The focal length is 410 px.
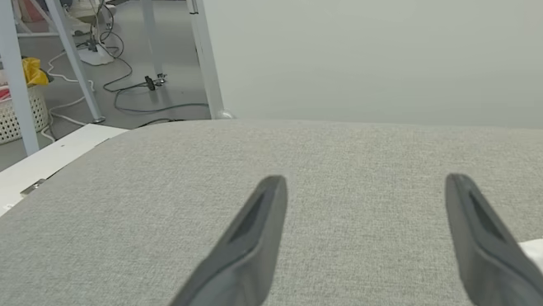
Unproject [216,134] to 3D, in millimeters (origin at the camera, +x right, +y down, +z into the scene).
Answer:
(-57, -20, 458)

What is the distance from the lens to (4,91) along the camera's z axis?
1.37m

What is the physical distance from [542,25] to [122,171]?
0.57m

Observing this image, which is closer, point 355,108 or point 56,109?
point 355,108

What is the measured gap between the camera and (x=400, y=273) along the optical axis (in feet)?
0.79

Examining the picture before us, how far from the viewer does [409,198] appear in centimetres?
30.1

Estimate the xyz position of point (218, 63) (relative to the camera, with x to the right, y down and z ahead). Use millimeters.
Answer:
(-88, -157, 734)

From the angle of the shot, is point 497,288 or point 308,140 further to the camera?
point 308,140

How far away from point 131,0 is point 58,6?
1.92 metres

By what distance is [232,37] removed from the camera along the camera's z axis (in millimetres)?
698

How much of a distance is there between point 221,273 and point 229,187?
278mm

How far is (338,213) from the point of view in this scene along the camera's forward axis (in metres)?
0.30

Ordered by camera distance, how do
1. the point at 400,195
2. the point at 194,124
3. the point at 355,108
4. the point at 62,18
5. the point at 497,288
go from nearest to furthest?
1. the point at 497,288
2. the point at 400,195
3. the point at 194,124
4. the point at 355,108
5. the point at 62,18

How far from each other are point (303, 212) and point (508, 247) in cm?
23.8

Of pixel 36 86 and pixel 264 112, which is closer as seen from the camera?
pixel 264 112

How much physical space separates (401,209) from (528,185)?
111mm

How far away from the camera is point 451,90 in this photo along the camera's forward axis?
0.61 meters

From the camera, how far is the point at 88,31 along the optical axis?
2.38 m

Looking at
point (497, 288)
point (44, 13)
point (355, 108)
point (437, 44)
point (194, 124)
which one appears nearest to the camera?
point (497, 288)

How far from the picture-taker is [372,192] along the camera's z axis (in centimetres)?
31.4

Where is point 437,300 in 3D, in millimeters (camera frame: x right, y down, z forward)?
(97, 87, 220)

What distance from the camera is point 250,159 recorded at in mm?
388

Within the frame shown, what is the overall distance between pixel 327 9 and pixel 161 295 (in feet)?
1.62
